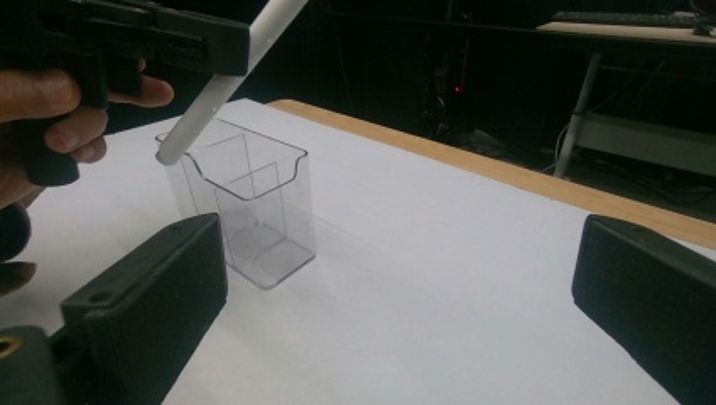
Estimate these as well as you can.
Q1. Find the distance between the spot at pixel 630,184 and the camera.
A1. Approx. 179.7 cm

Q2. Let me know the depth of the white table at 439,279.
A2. Approx. 30.5 cm

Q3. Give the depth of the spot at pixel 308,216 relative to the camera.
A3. Approx. 30.2 cm

